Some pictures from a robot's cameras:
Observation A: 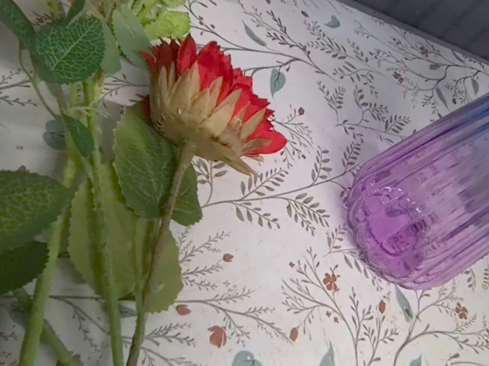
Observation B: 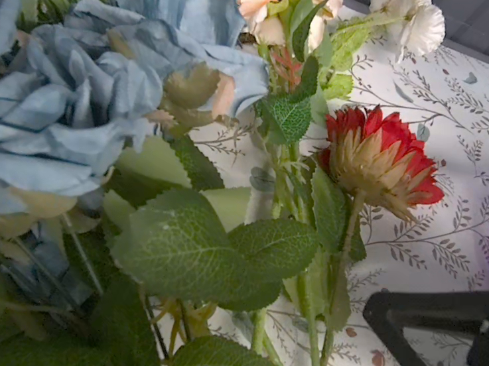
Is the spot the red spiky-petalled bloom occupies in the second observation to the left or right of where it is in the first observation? Right.
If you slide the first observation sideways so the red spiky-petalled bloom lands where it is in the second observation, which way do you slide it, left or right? Right.
